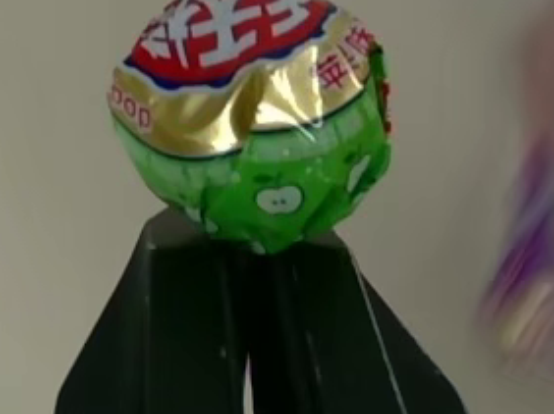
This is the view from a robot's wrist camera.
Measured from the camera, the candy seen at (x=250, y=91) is 0.072 meters away.
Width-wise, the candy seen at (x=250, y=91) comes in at 0.028 meters.
